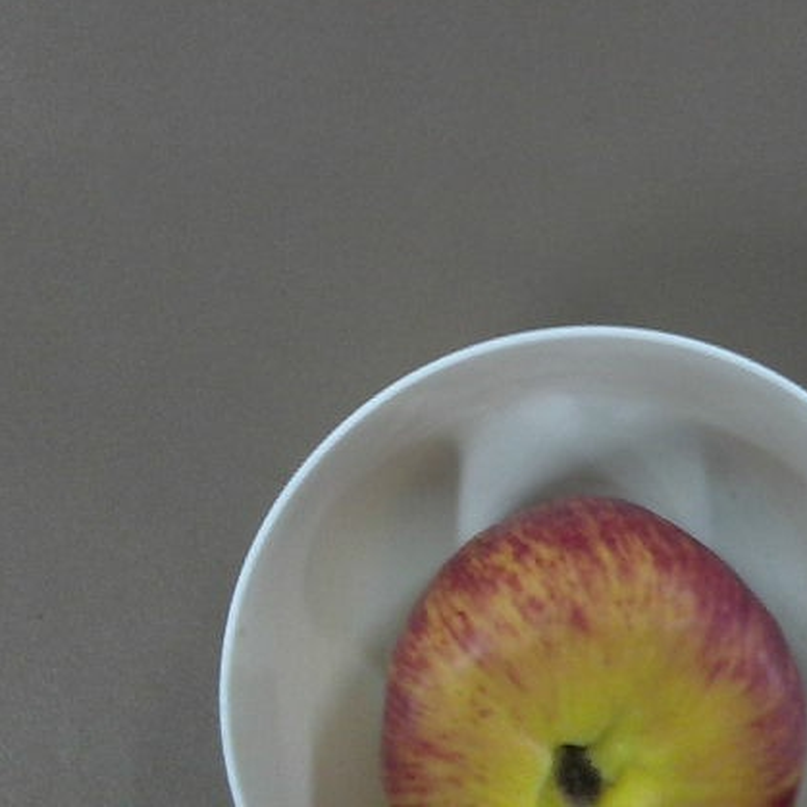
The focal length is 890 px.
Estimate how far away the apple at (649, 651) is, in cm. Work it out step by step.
Real size ≈ 6.4 cm
Endpoints: (393, 651), (790, 651)
Apparent size = 790 − 393 = 397 px
Distance = focal length × real size / apparent size = 890 × 6.4 / 397 = 14.3 cm
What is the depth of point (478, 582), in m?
0.141
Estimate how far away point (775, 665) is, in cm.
14.0
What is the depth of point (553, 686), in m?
0.132
